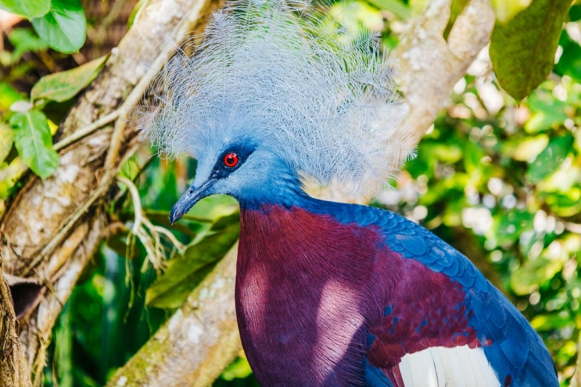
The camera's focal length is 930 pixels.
Q1. the depth at the green leaf located at (192, 266)?
A1. 70.5 cm

